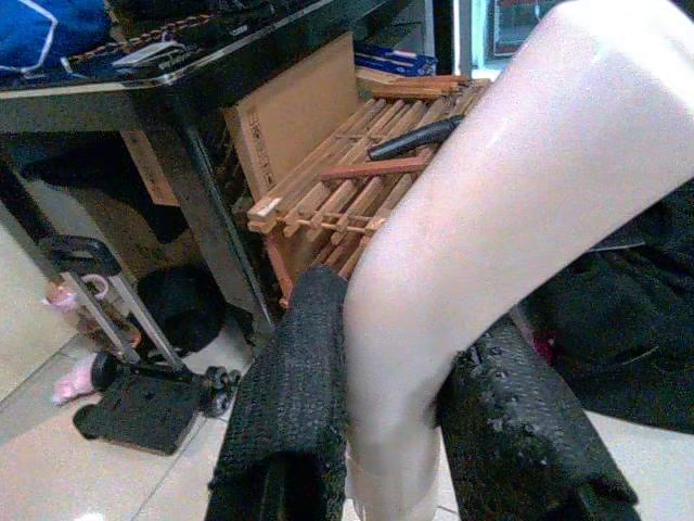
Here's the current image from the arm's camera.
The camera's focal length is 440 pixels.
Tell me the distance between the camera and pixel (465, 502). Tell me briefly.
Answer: Around 2.6 inches.
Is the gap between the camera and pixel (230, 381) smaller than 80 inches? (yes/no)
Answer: Yes
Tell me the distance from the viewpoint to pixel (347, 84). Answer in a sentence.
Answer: Pixel (347, 84) sits about 37.7 inches away.
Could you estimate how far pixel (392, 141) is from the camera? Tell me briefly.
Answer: Estimated at 27.7 inches.
